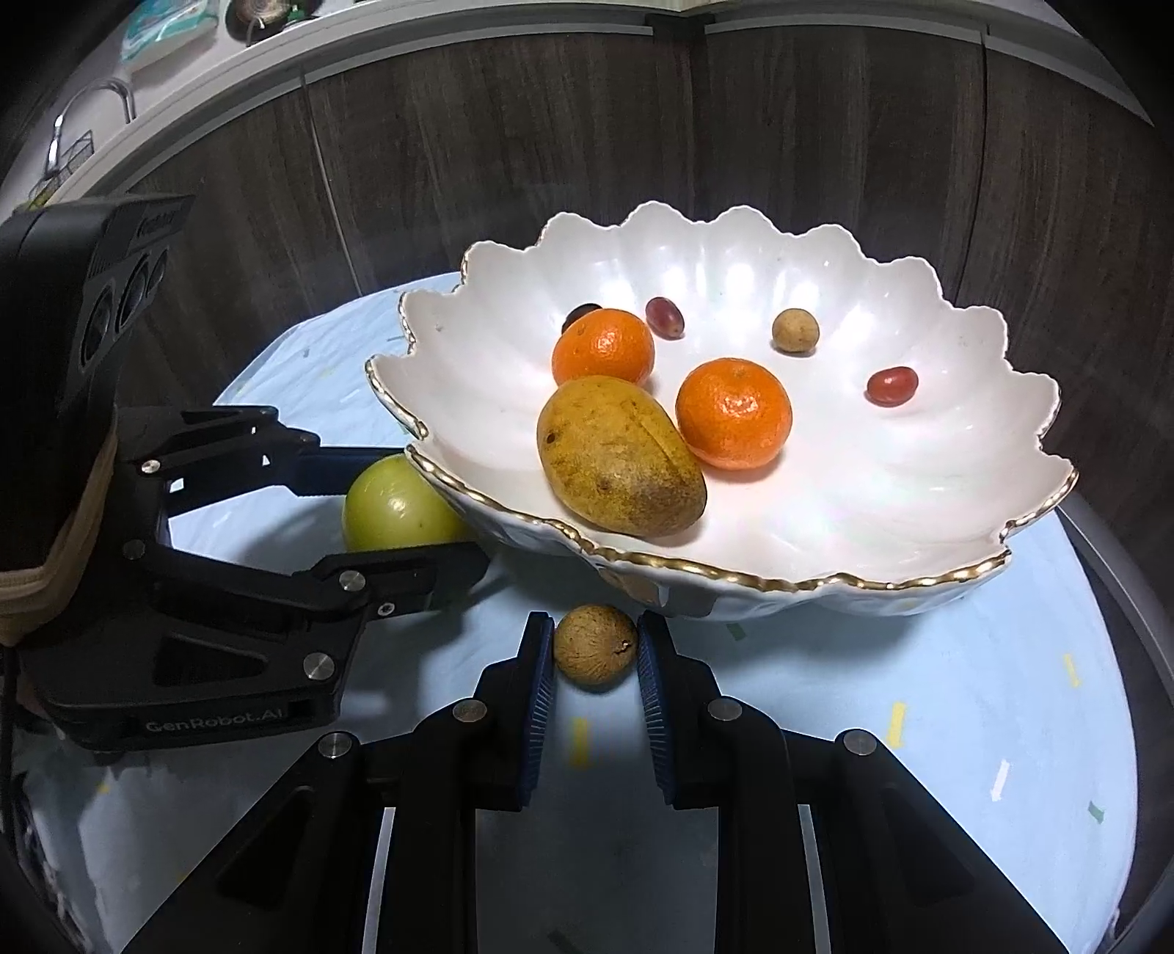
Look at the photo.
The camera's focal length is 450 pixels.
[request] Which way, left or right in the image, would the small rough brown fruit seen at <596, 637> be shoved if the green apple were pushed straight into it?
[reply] right
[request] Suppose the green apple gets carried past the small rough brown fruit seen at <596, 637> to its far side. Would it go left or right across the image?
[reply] right
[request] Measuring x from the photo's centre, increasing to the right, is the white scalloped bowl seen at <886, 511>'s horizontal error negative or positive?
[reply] positive
